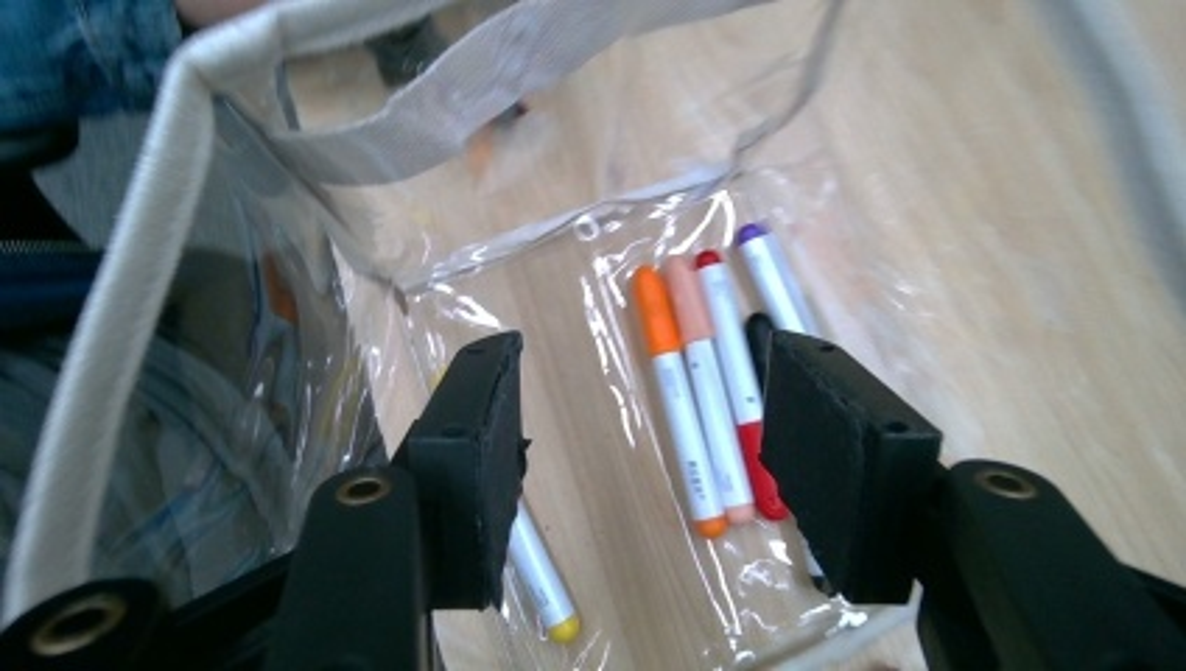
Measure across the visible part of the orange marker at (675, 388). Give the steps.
Physical size ≈ 13.3 cm
Endpoints: (643, 266), (714, 534)
Apparent size = √((714 - 643)² + (534 - 266)²) = 277 px
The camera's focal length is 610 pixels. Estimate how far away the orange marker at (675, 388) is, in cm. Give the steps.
Depth = focal length · physical size / apparent size = 610 · 13.3 / 277 = 29.3 cm
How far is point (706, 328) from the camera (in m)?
0.30
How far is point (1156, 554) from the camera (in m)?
0.30
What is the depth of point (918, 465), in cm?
7.3
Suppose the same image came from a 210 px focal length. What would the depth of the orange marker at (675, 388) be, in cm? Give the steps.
Depth = focal length · physical size / apparent size = 210 · 13.3 / 277 = 10.1 cm
